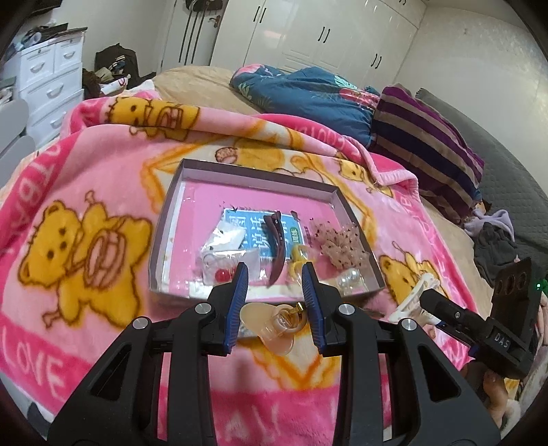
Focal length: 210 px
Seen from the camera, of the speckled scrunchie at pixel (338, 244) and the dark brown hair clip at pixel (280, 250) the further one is the speckled scrunchie.
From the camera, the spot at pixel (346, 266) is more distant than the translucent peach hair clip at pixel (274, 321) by 18.6 cm.
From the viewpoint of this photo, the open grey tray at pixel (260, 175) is 36.7 cm away.
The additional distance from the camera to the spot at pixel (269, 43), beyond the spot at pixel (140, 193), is 154.6 cm.
